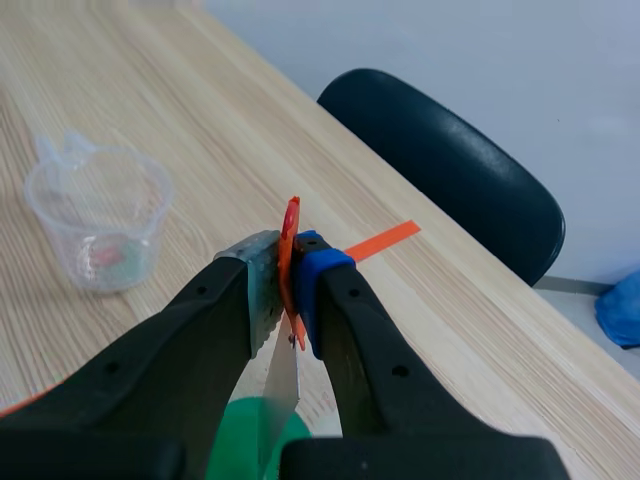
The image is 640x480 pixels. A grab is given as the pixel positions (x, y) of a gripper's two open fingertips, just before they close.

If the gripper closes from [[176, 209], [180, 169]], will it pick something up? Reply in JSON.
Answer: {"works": false, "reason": "finger_hits_object"}

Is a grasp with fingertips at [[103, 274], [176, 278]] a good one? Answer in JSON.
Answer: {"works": false, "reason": "finger_hits_object"}

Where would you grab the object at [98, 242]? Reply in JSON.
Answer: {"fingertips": [[3, 204], [82, 211]]}

